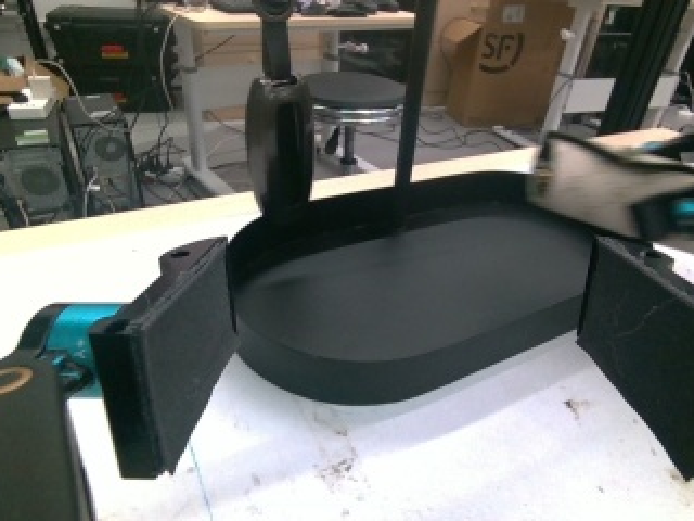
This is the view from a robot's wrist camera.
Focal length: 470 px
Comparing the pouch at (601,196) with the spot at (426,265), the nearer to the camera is the pouch at (601,196).
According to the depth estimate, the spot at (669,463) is twenty-one centimetres from the camera.
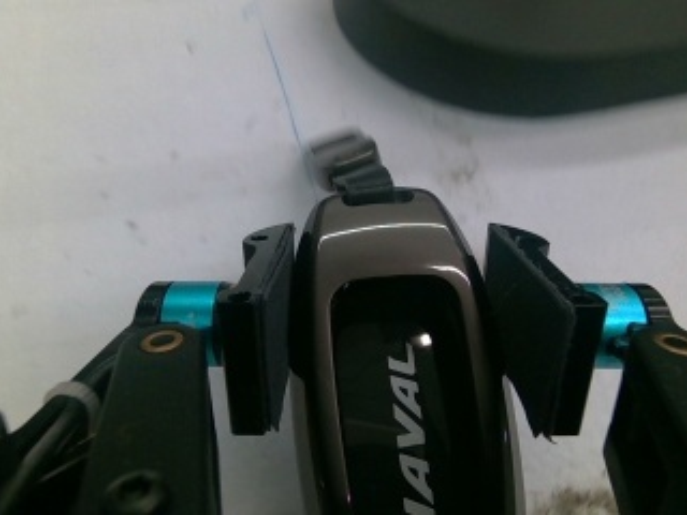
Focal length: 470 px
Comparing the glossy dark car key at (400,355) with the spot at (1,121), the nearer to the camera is the glossy dark car key at (400,355).
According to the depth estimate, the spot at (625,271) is fifteen centimetres from the camera.
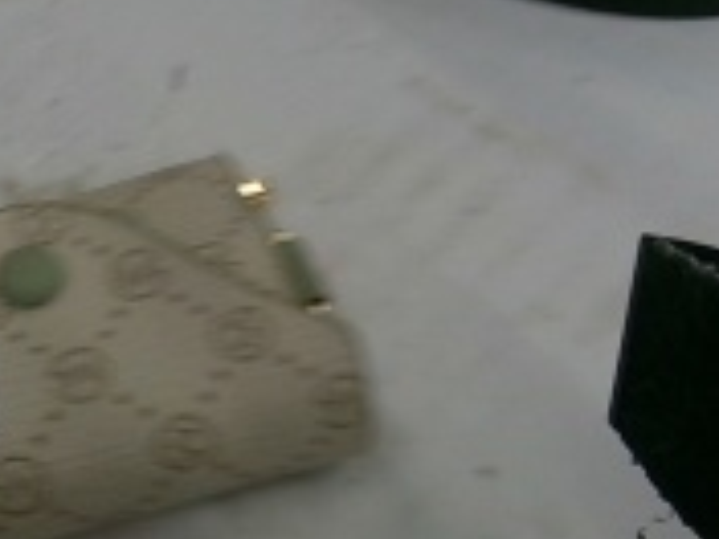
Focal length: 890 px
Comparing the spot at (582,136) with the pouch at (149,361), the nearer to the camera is the pouch at (149,361).
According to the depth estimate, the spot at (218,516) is fourteen centimetres from the camera.
